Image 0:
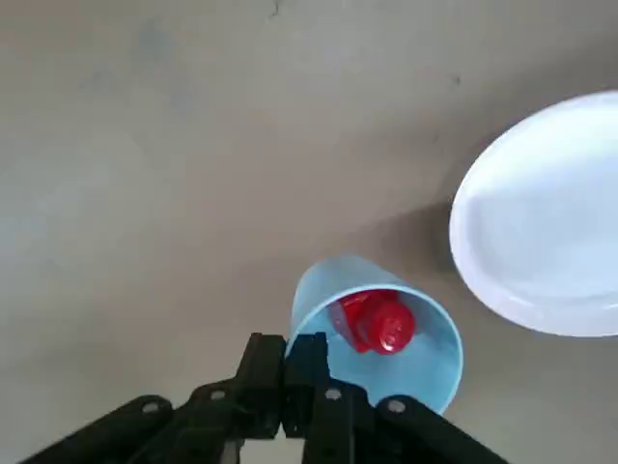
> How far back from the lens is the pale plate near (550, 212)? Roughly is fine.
0.27 meters.
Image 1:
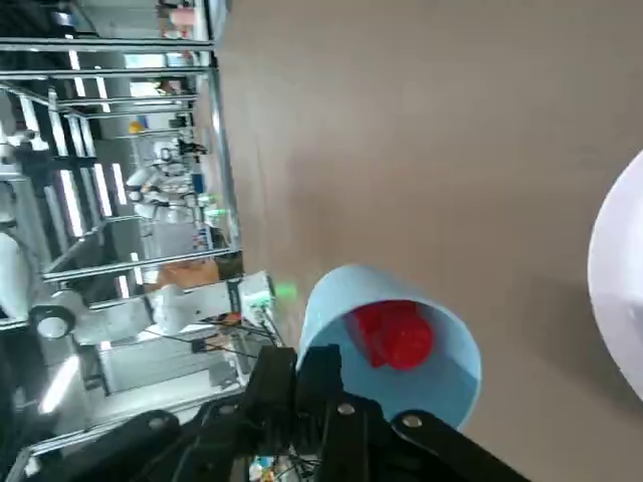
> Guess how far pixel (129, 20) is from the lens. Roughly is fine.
5.59 meters.
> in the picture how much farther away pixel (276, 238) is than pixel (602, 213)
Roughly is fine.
0.95 meters.
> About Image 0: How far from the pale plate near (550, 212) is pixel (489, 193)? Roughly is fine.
0.05 meters.
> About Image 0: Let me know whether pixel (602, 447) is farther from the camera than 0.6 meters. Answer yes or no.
No.
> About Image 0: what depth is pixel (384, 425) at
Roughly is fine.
0.10 meters.
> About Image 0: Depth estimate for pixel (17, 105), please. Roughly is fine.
0.41 meters.
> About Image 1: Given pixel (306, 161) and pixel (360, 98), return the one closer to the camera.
Pixel (360, 98).
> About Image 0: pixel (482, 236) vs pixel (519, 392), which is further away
Pixel (519, 392).
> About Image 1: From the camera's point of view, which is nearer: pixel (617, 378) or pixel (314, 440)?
Pixel (314, 440).
